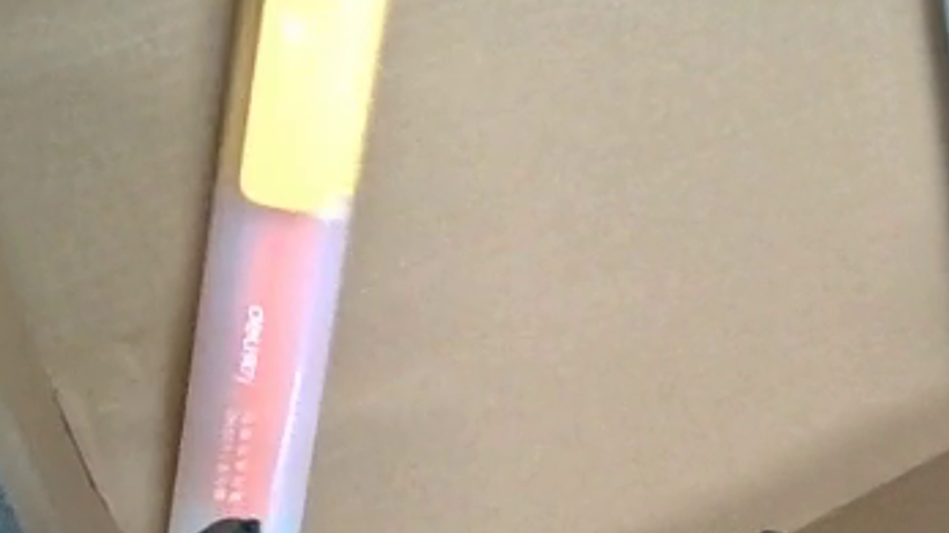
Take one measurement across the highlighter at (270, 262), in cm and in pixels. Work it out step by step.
True size ≈ 2.3 cm
Edges: (210, 253), (339, 274)
Size in the image = sqrt((339 - 210)^2 + (274 - 253)^2) = 131 px
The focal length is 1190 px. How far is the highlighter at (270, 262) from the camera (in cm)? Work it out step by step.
Distance from the camera = focal length * true size / size in the image = 1190 * 2.3 / 131 = 20.9 cm
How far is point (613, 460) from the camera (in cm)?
26.1
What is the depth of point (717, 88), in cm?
24.6
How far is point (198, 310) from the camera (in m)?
0.215
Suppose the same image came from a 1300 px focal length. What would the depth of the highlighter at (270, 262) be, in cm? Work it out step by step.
Distance from the camera = focal length * true size / size in the image = 1300 * 2.3 / 131 = 22.8 cm
